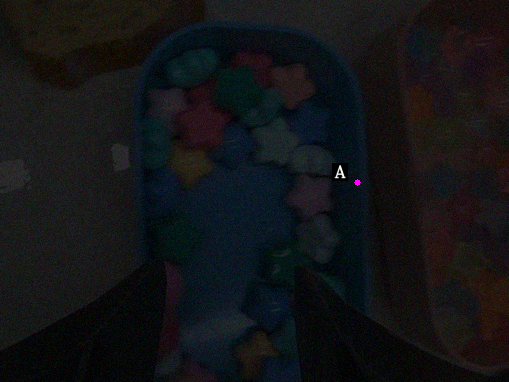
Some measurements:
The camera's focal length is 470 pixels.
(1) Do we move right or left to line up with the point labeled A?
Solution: right
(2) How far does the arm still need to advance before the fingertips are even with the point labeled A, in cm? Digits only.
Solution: 6.7
